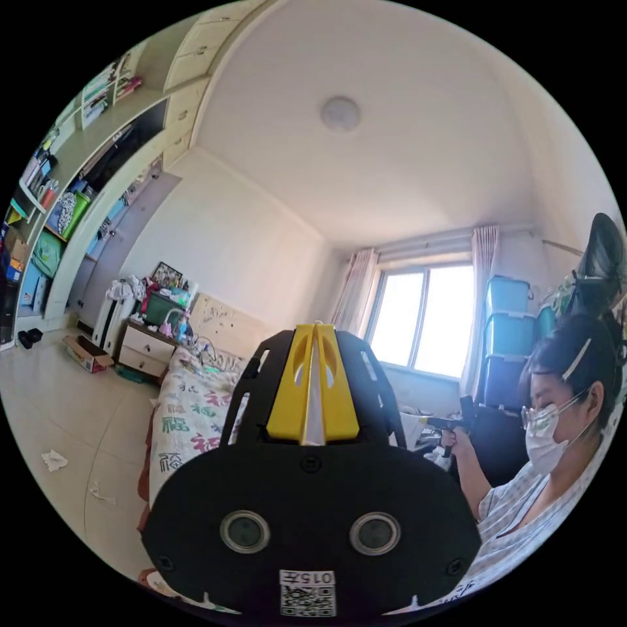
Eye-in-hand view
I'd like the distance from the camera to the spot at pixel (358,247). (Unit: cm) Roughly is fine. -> ~313 centimetres
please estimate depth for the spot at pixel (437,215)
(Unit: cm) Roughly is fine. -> ~184 centimetres
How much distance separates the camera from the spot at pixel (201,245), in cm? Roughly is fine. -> ~196 centimetres
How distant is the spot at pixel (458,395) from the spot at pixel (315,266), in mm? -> ~2802 millimetres
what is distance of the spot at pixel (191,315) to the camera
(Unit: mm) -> ~1908 millimetres
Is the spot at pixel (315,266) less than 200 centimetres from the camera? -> No
